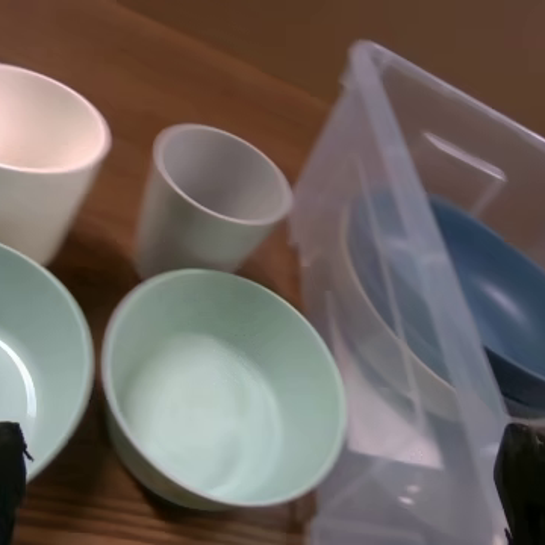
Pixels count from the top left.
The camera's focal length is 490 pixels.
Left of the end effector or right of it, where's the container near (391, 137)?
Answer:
right
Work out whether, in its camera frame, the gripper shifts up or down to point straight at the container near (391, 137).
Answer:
up
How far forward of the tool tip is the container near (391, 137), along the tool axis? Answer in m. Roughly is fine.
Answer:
0.20
